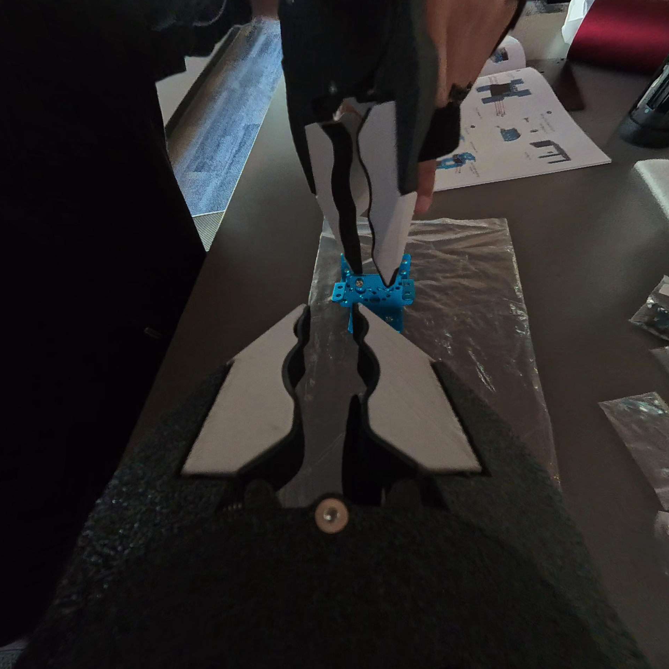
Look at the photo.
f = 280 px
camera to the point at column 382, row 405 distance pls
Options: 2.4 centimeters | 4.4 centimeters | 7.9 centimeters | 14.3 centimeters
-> 7.9 centimeters
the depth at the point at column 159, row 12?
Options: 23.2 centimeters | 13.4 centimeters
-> 23.2 centimeters
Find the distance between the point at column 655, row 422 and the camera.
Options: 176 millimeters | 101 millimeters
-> 176 millimeters
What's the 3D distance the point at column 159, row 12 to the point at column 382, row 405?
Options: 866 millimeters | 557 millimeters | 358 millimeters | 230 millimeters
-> 358 millimeters
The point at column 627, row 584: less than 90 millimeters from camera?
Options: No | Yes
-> No
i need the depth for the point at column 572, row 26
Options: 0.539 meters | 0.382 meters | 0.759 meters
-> 0.382 meters
